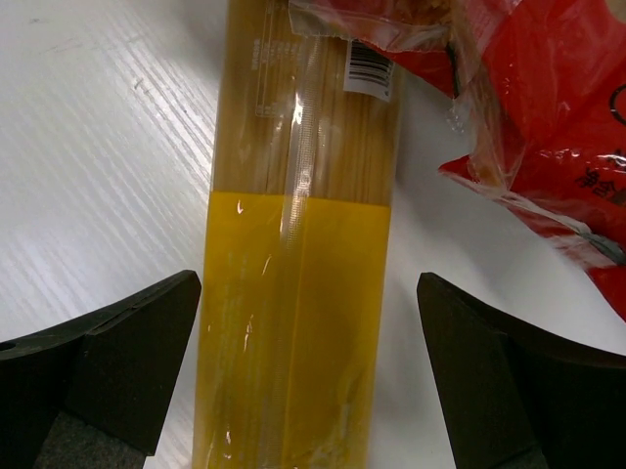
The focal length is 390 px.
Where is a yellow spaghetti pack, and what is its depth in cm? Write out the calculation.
Location: (309, 111)
Opposite edges: (207, 231), (386, 248)
Size in pixels = √((386 - 207)² + (248 - 231)²) = 180 px
Real size ≈ 7.9 cm
Depth = focal length × real size / size in pixels = 390 × 7.9 / 180 = 17.1 cm
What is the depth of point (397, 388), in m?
0.20
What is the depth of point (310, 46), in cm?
15.8
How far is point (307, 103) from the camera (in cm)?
15.9
